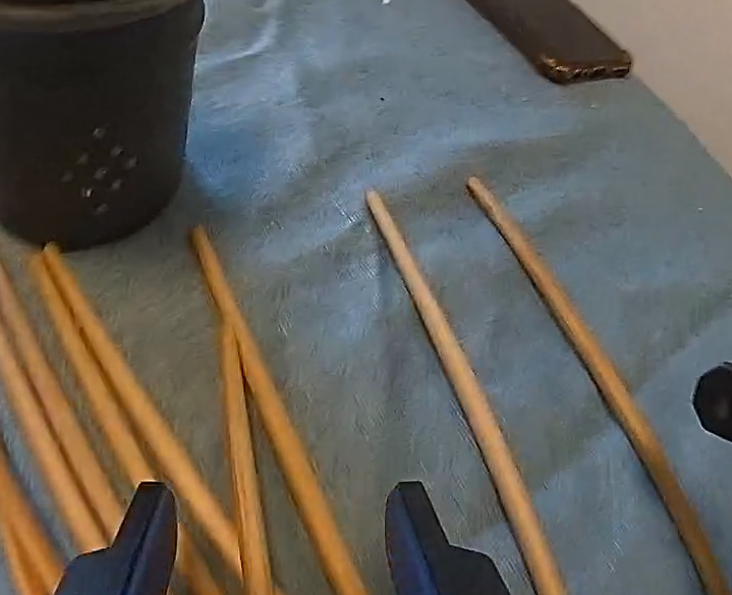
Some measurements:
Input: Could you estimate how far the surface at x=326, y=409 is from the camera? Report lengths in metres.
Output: 0.18 metres.
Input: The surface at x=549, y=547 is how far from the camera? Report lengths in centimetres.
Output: 17 centimetres.
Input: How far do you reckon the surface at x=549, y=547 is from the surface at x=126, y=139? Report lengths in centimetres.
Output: 17 centimetres.
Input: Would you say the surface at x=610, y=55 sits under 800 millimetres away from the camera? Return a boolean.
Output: True
